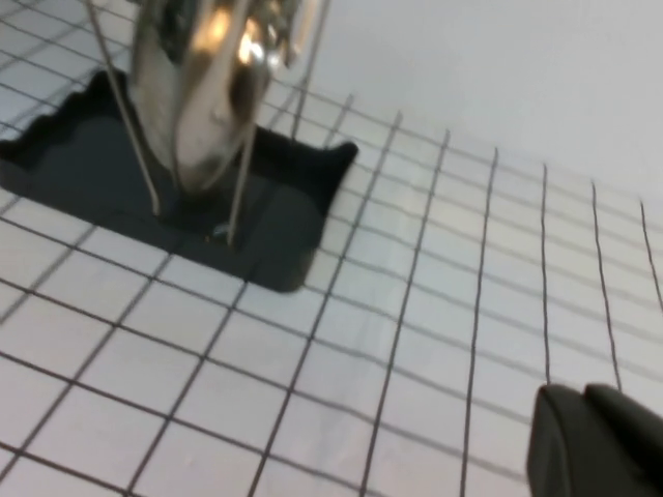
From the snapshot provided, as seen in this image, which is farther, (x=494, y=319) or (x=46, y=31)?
(x=46, y=31)

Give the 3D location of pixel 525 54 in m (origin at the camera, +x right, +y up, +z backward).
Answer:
(0.166, 0.176, -0.536)

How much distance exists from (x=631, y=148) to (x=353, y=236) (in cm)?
29.7

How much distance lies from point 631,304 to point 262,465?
12.49 inches

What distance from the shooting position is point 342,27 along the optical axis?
55.5 centimetres

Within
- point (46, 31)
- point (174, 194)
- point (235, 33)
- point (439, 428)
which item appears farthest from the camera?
point (46, 31)

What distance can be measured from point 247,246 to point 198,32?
15.8 cm

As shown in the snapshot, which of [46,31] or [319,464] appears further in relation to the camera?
[46,31]

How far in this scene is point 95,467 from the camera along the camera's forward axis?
0.898ft

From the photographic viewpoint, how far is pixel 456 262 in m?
0.451

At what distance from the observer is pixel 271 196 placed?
0.449 m

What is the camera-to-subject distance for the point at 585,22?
1.673 ft

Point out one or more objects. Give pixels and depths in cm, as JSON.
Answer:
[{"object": "rack", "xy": [84, 167], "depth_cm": 41.9}]

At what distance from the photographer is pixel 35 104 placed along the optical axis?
450mm

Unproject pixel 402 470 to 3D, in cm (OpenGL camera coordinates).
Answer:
(3.6, -10.3, -31.3)

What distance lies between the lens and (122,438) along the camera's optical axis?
28.6cm

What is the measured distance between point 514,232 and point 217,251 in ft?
0.821

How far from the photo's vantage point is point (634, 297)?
1.572 feet
